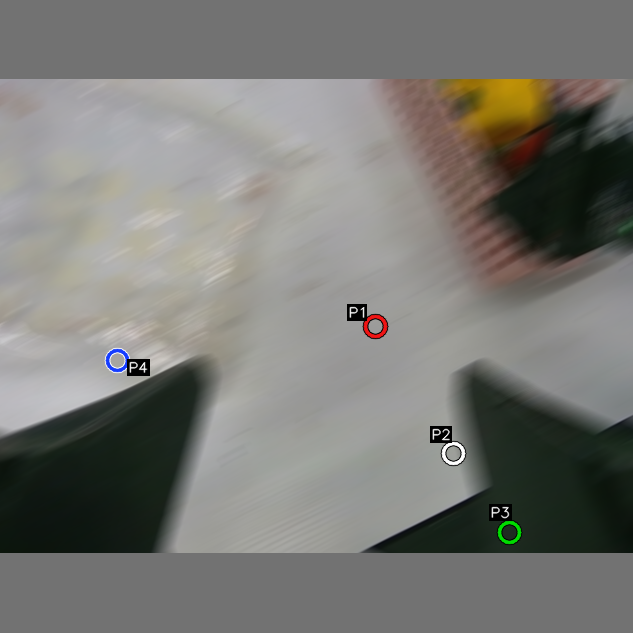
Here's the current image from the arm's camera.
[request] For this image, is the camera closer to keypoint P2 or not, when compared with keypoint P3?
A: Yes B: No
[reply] B: No
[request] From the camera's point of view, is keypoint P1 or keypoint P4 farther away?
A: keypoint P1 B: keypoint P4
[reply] A: keypoint P1
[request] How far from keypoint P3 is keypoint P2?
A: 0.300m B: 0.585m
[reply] A: 0.300m
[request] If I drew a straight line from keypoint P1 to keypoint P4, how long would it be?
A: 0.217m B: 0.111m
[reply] A: 0.217m
